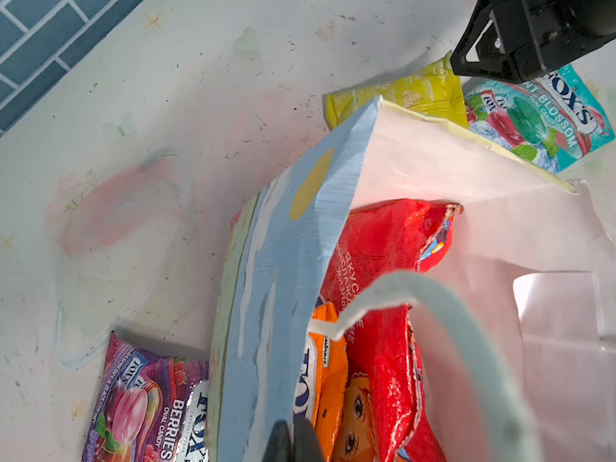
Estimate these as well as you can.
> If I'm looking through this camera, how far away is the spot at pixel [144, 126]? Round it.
0.44 meters
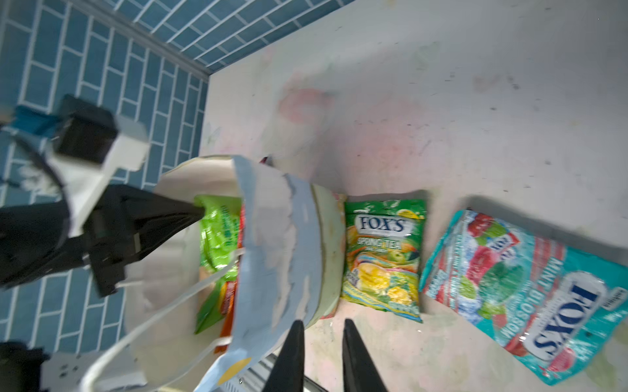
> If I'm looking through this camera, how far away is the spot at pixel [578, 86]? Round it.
0.26 meters
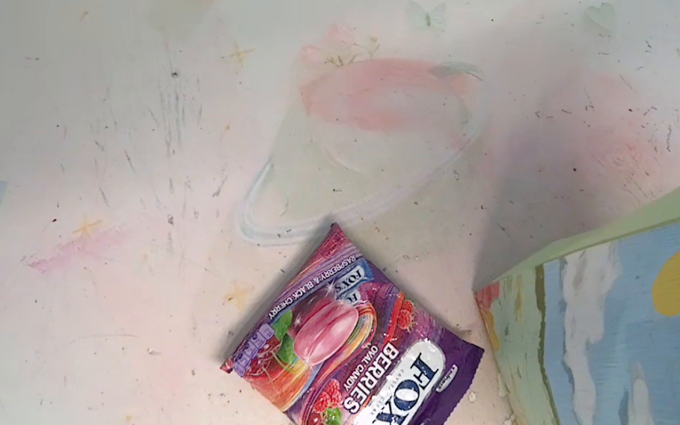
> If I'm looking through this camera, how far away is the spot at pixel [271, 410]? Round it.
0.40 meters
